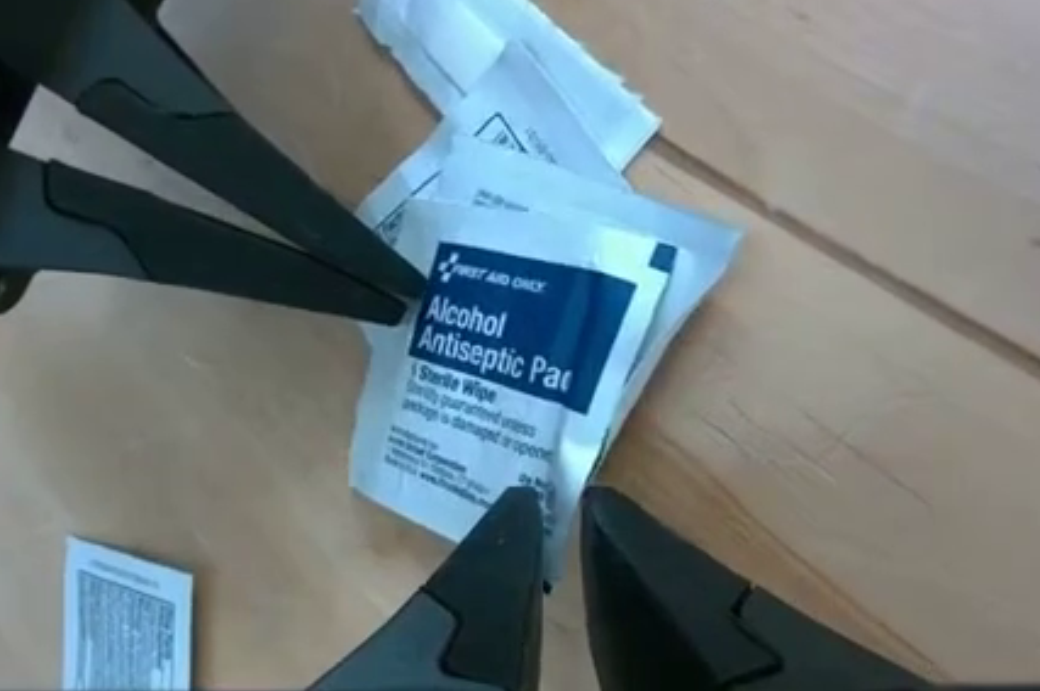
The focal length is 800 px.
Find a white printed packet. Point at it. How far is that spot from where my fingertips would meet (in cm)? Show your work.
Where the fingertips would meet: at (577, 532), depth ~ 10.9 cm
White printed packet: at (500, 371), depth ~ 12.3 cm
Ahead = object depth - fingertip depth = 12.3 - 10.9 = 1.4 cm
Right of the fingertips ~ -1.0 cm
Down from the fingertips ~ -2.2 cm
Distance = sqrt(ahead**2 + right**2 + down**2) = sqrt(1.4**2 + (-1.0)**2 + (-2.2)**2) = 2.8 cm
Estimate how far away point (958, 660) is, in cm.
9.4
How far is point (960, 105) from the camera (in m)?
0.09
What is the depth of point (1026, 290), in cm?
9.1
